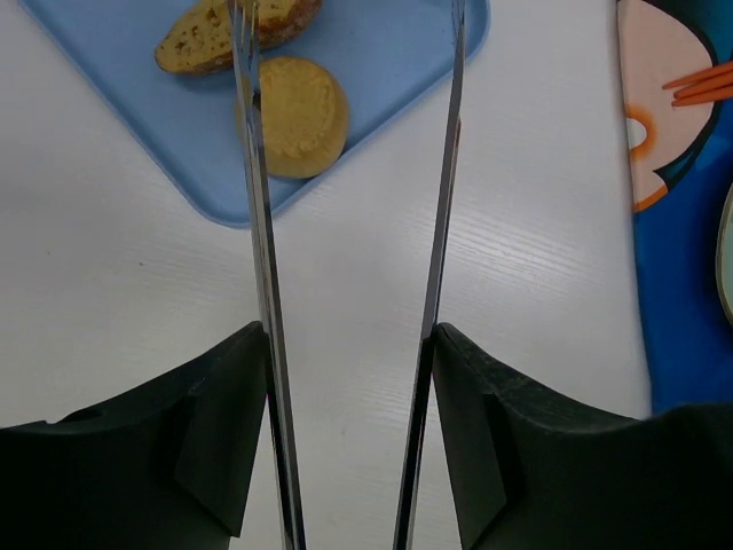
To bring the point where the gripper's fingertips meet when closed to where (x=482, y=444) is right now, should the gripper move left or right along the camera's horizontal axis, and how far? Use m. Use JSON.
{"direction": "right", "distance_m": 0.027}

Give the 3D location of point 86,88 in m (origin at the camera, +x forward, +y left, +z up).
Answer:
(0.258, 0.165, 0.112)

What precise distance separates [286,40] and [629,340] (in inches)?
12.08

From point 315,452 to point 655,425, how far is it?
11.41 inches

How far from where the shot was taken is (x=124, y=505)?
0.207ft

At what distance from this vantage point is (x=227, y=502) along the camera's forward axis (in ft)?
0.338

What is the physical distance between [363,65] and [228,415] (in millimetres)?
240

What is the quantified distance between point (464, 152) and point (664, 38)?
15.7 cm

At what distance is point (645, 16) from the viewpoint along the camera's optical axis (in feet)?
0.961

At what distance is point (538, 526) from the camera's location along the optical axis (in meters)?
0.063

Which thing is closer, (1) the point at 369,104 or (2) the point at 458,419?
(2) the point at 458,419

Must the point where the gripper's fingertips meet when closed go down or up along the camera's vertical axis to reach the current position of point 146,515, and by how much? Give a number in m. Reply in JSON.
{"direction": "down", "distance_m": 0.020}

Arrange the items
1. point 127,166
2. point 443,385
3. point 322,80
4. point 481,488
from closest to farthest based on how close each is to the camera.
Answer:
point 481,488
point 443,385
point 322,80
point 127,166

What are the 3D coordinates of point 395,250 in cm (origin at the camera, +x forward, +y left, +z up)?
(29.3, -1.7, 2.0)

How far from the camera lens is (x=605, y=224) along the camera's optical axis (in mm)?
309

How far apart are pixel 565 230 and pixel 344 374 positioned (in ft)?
0.589

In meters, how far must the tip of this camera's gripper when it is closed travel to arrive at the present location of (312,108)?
0.142

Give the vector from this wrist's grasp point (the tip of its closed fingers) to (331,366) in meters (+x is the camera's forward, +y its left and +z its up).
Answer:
(0.147, 0.019, -0.040)

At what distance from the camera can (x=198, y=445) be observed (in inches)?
3.39

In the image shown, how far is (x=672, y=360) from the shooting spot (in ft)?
1.067

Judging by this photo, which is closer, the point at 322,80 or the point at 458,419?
the point at 458,419

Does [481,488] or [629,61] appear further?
[629,61]

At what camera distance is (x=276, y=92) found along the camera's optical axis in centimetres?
23.5

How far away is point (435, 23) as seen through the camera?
278mm

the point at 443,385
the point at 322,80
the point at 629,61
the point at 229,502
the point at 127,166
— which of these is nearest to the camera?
the point at 229,502

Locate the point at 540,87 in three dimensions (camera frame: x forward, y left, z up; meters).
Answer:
(0.292, -0.112, 0.127)

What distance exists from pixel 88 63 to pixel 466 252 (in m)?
0.254
